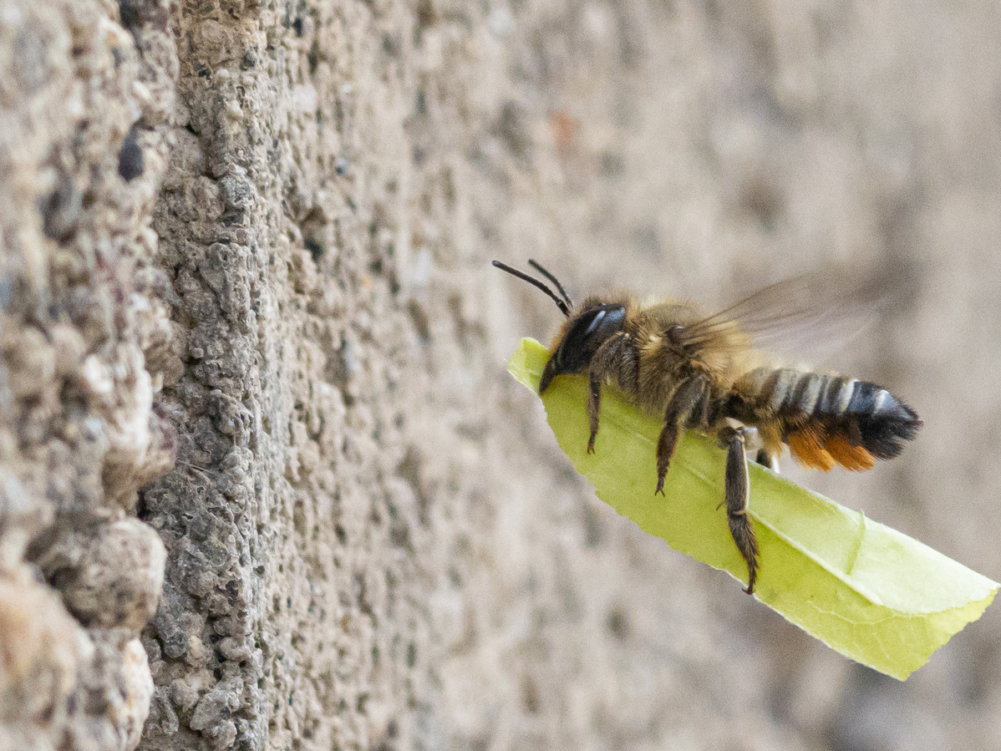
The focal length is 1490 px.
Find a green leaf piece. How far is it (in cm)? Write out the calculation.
Location: (790, 525)
Edge pixels: (509, 367), (952, 635)
Apparent size = √((952 − 509)² + (635 − 367)²) = 518 px
Actual size ≈ 1.5 cm
Depth = focal length × actual size ÷ apparent size = 1490 × 1.5 ÷ 518 = 4.3 cm
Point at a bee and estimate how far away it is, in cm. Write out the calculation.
Location: (732, 378)
Edge pixels: (493, 264), (915, 430)
Apparent size = √((915 − 493)² + (430 − 264)²) = 453 px
Actual size ≈ 1.4 cm
Depth = focal length × actual size ÷ apparent size = 1490 × 1.4 ÷ 453 = 4.6 cm
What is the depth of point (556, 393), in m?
0.047
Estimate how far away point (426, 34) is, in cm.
5.7
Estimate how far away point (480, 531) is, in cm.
6.1
